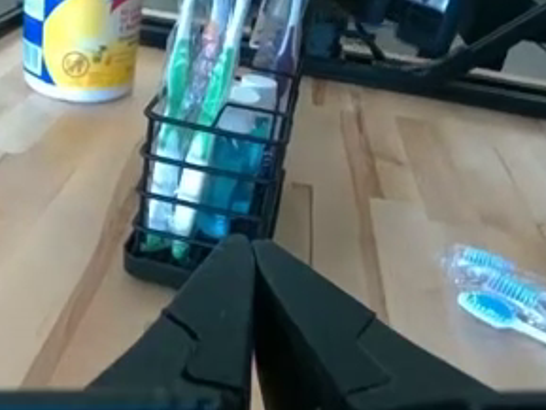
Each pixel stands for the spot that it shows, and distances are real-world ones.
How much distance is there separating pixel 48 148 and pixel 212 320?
1.406 ft

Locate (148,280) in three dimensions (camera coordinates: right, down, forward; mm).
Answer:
(-73, 44, 355)

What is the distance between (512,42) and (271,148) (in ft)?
1.717

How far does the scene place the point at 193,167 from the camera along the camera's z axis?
33.1cm

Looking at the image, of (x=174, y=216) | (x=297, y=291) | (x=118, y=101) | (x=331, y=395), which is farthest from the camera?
(x=118, y=101)

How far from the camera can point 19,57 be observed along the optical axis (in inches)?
24.39

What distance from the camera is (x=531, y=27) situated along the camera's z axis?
73.7cm

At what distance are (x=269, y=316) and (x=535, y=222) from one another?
0.468m

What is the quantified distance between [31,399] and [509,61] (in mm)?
806

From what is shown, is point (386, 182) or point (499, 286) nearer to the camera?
point (499, 286)

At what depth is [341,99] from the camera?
26.83 inches

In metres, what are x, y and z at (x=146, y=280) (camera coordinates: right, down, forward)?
(-0.075, 0.044, 0.355)

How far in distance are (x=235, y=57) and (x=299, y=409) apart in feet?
0.876

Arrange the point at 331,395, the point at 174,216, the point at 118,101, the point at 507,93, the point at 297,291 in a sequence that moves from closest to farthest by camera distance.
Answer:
1. the point at 331,395
2. the point at 297,291
3. the point at 174,216
4. the point at 118,101
5. the point at 507,93

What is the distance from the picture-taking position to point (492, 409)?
0.038 meters

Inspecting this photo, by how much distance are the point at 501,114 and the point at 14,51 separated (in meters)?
0.558

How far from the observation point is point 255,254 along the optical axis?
0.328 feet

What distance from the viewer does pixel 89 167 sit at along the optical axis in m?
0.450

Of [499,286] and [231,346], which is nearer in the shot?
[231,346]

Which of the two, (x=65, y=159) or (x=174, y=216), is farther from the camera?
(x=65, y=159)

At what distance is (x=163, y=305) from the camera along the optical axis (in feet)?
1.121

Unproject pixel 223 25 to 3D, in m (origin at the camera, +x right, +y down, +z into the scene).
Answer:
(-0.026, -0.094, 0.315)

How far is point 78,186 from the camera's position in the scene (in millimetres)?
426
